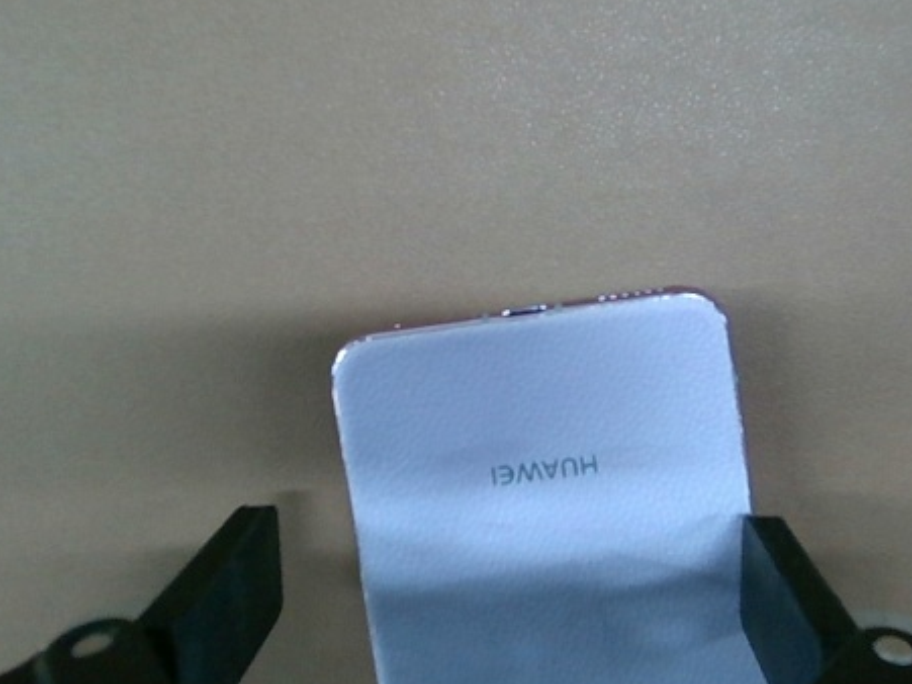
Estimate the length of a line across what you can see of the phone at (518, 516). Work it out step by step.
Real size ≈ 7.1 cm
Endpoints: (356, 534), (746, 493)
Apparent size = √((746 − 356)² + (534 − 493)²) = 392 px
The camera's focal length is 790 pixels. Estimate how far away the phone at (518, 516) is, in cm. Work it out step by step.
Distance = focal length × real size / apparent size = 790 × 7.1 / 392 = 14.3 cm
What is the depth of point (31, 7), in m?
0.156
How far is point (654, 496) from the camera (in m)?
0.142
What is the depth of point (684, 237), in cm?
15.7
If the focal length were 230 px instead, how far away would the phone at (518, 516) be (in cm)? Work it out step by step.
Distance = focal length × real size / apparent size = 230 × 7.1 / 392 = 4.2 cm
